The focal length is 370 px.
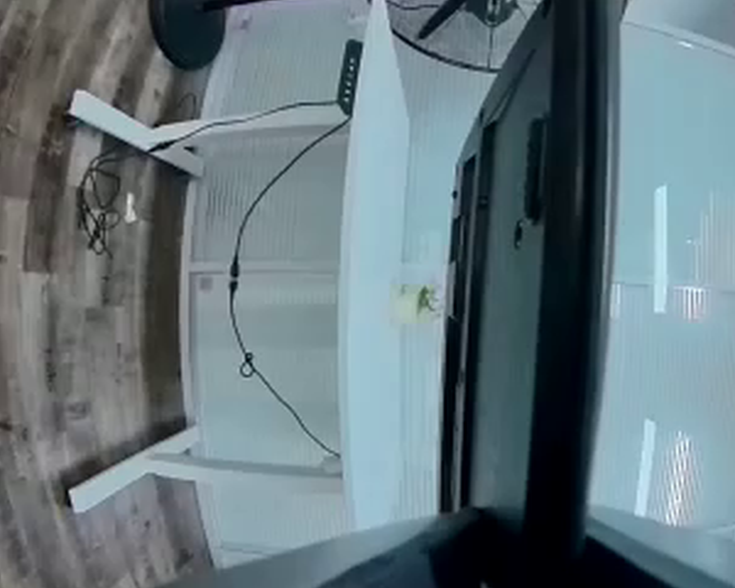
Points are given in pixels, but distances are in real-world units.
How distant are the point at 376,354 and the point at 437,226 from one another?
545 mm

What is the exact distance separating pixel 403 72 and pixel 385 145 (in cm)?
62.0

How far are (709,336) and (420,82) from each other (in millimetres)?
1418

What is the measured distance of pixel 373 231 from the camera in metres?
0.76

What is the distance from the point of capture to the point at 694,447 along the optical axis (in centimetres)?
94.0

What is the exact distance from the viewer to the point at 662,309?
99.7 cm

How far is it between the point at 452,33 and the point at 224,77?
0.85 metres

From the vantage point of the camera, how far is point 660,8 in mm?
1032

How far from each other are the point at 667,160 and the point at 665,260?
1.279 feet

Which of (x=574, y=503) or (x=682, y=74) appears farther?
(x=682, y=74)

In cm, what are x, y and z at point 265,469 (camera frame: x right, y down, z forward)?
(-29.0, 45.0, 96.8)

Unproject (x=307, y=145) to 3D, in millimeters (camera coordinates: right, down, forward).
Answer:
(-217, -491, 1269)

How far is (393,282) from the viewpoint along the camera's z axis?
102.2 cm

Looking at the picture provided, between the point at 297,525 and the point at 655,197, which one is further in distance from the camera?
the point at 297,525

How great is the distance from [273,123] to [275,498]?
1.19 metres

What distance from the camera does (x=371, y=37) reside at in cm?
60.3

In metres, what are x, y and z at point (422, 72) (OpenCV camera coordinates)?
(0.145, -0.779, 1.215)

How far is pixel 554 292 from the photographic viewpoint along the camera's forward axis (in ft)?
0.22

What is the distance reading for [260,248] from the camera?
1294 mm

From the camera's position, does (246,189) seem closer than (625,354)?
No

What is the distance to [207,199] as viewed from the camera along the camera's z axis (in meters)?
1.35
